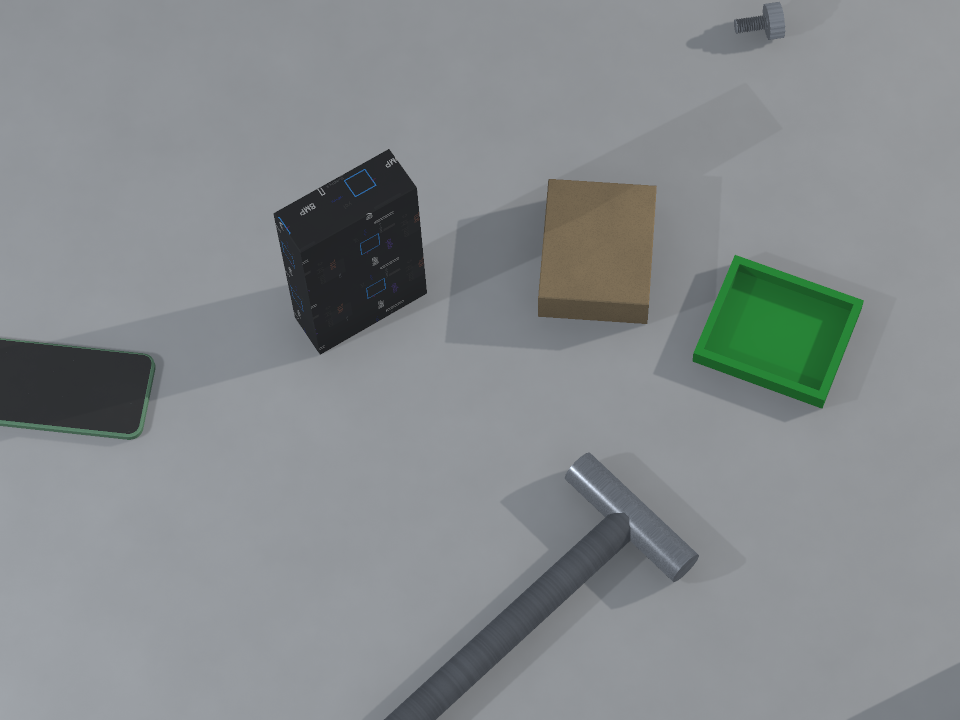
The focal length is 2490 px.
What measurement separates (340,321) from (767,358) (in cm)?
31.9

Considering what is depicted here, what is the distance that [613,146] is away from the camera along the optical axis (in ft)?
6.365

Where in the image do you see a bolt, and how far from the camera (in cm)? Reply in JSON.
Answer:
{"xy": [765, 22], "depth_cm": 196.4}

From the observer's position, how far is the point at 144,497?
71.81 inches

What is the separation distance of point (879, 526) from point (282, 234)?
1.571 ft

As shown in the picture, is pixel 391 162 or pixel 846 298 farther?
pixel 846 298

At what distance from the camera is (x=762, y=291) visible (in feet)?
6.168

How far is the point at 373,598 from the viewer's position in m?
1.787

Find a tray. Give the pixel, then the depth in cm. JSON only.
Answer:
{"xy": [778, 331], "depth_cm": 186.6}

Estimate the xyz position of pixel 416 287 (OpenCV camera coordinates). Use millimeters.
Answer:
(-48, -54, 1870)

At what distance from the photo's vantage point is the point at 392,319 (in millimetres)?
1881

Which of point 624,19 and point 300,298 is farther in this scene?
point 624,19

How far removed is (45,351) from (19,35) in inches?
11.35

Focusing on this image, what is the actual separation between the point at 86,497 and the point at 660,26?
1.934ft

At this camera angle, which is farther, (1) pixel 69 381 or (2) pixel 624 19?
(2) pixel 624 19

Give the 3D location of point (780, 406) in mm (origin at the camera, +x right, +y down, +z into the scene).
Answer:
(222, 34, 1843)

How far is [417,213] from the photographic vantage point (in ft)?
5.814

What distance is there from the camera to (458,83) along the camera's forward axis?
1.968 meters

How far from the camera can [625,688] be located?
1.754 m
